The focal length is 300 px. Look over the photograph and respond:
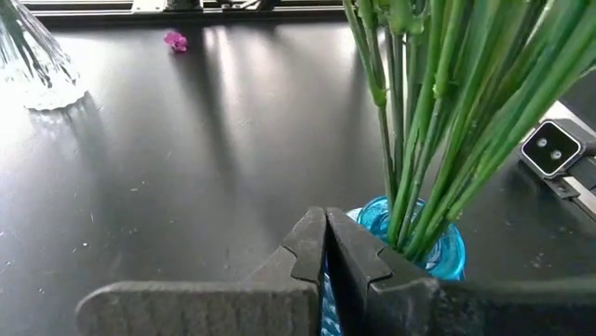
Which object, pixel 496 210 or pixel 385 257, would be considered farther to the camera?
pixel 496 210

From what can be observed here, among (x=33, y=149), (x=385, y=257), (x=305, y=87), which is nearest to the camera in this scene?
(x=385, y=257)

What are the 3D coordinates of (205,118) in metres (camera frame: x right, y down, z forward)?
(-0.110, -0.061, 0.349)

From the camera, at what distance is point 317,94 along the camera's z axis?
0.398 metres

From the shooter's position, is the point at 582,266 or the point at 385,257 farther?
the point at 582,266

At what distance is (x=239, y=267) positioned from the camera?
22.7cm

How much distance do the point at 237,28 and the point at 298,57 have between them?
14.3 cm

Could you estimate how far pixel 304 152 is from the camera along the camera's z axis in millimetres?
320

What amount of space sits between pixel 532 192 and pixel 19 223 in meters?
0.465

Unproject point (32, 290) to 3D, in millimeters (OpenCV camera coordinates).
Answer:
(-184, 82, 205)

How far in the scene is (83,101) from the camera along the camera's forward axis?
1.171 feet

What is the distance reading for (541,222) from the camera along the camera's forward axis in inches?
10.85

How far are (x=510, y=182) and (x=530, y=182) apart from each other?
0.022m

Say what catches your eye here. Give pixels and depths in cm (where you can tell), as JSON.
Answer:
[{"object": "blue vase", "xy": [450, 254]}, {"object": "loose purple bloom", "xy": [175, 40], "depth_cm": 44.7}]

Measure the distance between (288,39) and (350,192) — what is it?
338 mm

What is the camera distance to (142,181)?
0.278m

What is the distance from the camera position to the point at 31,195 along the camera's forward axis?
0.851 ft

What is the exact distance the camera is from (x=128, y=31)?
492 mm
